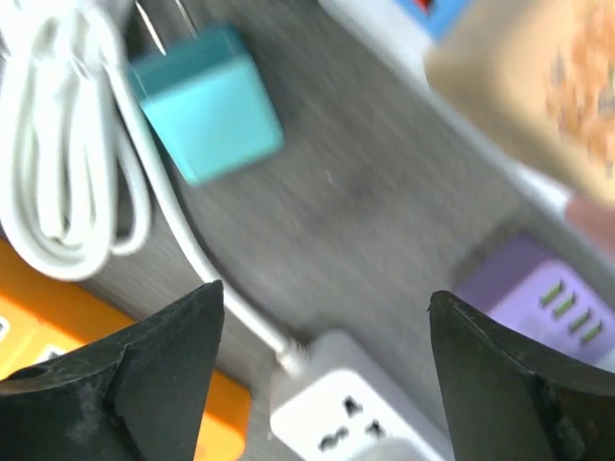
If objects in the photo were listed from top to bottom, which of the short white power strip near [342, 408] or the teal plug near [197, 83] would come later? The short white power strip.
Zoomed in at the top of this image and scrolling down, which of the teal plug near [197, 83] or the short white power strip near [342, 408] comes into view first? The teal plug.
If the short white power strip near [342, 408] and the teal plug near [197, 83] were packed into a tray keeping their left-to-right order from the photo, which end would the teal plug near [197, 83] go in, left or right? Left.
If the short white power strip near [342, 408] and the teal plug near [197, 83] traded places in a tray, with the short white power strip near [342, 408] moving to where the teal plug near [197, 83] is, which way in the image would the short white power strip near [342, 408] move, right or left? Left.
